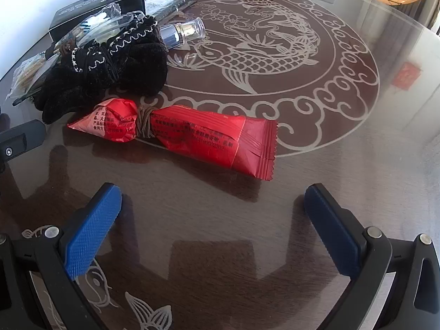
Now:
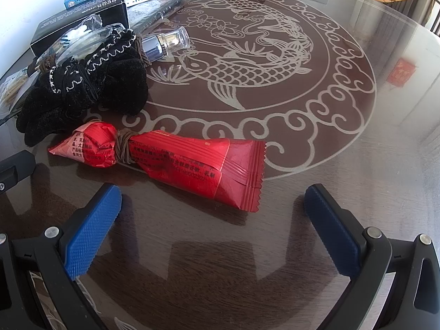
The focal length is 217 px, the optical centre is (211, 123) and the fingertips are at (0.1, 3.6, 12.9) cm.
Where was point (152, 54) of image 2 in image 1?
[169, 41]
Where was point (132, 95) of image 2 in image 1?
[152, 76]
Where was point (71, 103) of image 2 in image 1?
[92, 81]
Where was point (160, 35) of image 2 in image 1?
[177, 25]
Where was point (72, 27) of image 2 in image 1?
[92, 14]
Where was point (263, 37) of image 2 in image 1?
[273, 30]
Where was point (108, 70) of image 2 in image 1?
[130, 52]
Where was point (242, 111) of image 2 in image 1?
[254, 95]
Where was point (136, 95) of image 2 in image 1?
[156, 77]
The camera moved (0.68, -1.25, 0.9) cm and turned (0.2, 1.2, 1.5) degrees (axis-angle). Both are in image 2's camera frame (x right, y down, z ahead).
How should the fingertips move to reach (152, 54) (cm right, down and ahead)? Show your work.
In image 1: (169, 41)
Lens distortion: too large to triangulate
Estimated depth ≈ 16.6 cm
Right of the camera ≈ -4.8 cm
Down from the camera ≈ -5.6 cm
From the fingertips = (right, down, depth) − fingertips = (-4.8, -5.6, 16.6) − (0.1, 3.6, 12.9) = (-4.9, -9.2, 3.7) cm
Between the fingers? no
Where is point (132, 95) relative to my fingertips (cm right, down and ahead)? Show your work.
In image 1: (152, 76)
Lens distortion: small
Without the rotation = (152, 76) rotated by (-0.2, -1.2, -1.5) degrees = (146, 78)
Disparity in y = 78 − 95 = -17 px
Pixels from centre = 78 − 123 = -45 px
Depth = (focal length × move down − pixels from centre × move ahead) / disparity = (217 × (-1.25) − (-45) × 0.9) / (-17) = (-271.25 − (-40.5)) / (-17) = -230.75 / (-17) = 13.6 cm
Right of the camera ≈ -5.2 cm
Down from the camera ≈ -1.8 cm
From the fingertips = (right, down, depth) − fingertips = (-5.2, -1.8, 13.6) − (0.1, 3.6, 12.9) = (-5.3, -5.4, 0.7) cm
Between the fingers? no
